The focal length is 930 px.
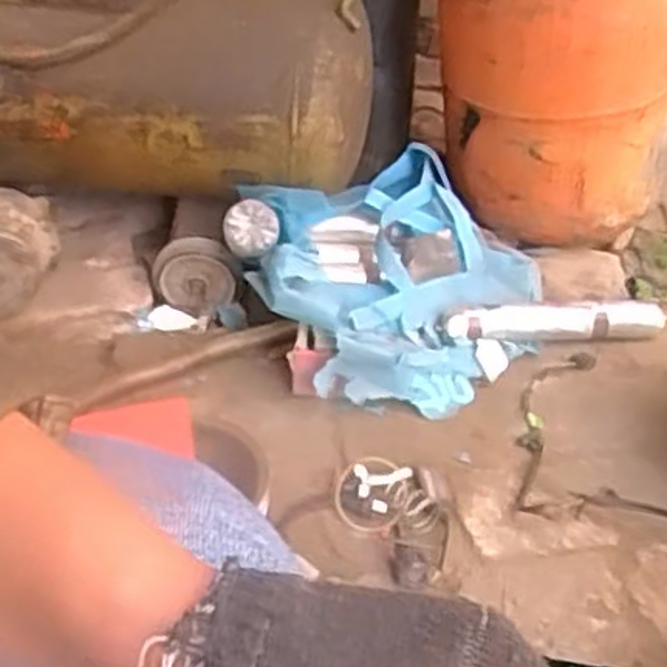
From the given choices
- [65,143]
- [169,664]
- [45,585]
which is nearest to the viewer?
[169,664]

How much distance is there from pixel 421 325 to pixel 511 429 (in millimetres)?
155

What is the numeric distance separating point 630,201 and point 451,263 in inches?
9.49

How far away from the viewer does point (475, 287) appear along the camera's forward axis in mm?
1118

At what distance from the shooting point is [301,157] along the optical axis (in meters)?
1.070

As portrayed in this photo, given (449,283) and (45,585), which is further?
(449,283)

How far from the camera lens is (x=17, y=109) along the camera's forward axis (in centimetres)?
106.1

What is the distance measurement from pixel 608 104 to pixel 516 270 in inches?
8.86

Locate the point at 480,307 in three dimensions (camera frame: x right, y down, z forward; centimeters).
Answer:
(17.5, -3.3, 110.2)

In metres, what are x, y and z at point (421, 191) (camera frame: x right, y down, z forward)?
(0.111, -0.180, 1.156)

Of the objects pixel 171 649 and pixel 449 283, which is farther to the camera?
pixel 449 283

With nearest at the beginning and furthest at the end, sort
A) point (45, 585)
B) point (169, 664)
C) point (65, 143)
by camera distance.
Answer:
1. point (169, 664)
2. point (45, 585)
3. point (65, 143)

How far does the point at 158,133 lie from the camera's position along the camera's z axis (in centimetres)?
107.2

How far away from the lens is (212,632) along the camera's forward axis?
22.3 cm

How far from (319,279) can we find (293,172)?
131 millimetres

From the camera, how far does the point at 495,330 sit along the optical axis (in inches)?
42.89

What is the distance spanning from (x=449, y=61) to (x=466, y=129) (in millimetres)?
97

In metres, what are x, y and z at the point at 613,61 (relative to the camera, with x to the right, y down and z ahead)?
(0.322, -0.313, 1.040)

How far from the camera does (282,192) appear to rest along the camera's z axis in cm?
108.0

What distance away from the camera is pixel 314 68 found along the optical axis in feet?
3.423

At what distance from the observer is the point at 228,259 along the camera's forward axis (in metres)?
1.161

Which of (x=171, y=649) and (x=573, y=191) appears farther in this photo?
(x=573, y=191)

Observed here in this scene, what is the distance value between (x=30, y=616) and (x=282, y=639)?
0.072m
